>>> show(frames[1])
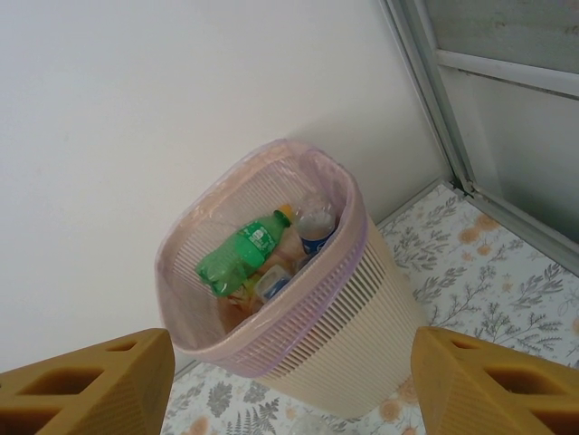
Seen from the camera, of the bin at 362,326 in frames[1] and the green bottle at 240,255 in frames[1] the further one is the green bottle.
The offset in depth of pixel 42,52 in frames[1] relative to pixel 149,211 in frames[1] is -14 centimetres.
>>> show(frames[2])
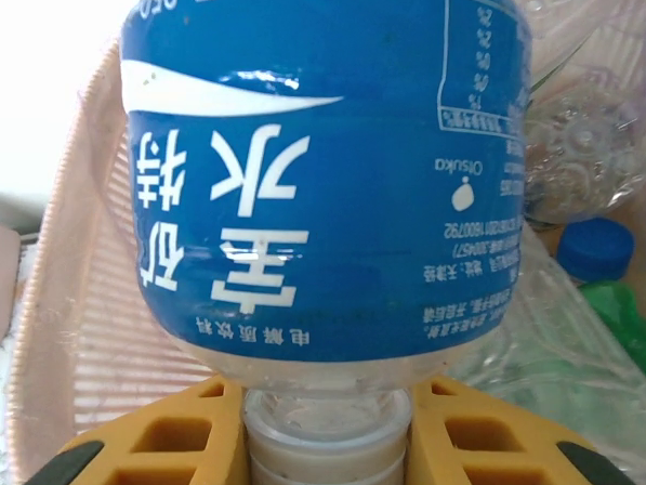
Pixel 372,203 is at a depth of 5 centimetres.
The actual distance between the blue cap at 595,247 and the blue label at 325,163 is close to 19 centimetres.
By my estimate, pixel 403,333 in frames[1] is 43 centimetres from the camera.
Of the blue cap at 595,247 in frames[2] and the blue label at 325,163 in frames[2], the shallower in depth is the blue label.
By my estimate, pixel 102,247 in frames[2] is 19 centimetres from the camera.
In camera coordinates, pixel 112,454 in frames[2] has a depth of 6 centimetres.
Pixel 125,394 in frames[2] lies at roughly 17 centimetres from the camera.
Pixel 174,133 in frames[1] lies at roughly 53 centimetres from the camera.
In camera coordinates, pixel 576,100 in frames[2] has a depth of 19 centimetres.
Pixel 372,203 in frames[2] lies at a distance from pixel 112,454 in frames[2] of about 5 centimetres.
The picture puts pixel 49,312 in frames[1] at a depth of 62 centimetres.
